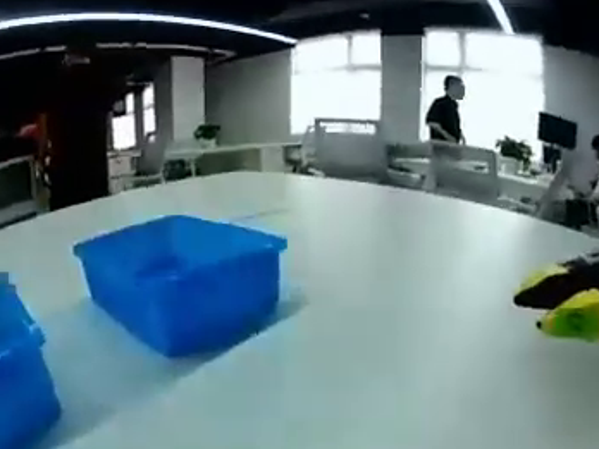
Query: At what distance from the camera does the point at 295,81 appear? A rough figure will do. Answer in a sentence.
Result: The picture puts the point at 295,81 at a depth of 5.38 m.
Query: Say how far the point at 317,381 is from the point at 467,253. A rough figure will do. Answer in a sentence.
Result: Measured point to point, the point at 317,381 and the point at 467,253 are 0.32 m apart.
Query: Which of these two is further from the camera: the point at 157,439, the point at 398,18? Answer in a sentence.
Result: From the camera's viewpoint, the farther of the point at 157,439 and the point at 398,18 is the point at 398,18.
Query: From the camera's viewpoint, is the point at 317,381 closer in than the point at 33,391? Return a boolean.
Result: False
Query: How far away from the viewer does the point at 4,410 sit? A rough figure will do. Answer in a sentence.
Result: From the viewpoint of this photo, the point at 4,410 is 0.12 m away.
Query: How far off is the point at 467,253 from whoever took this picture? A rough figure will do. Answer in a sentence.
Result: The picture puts the point at 467,253 at a depth of 0.44 m.
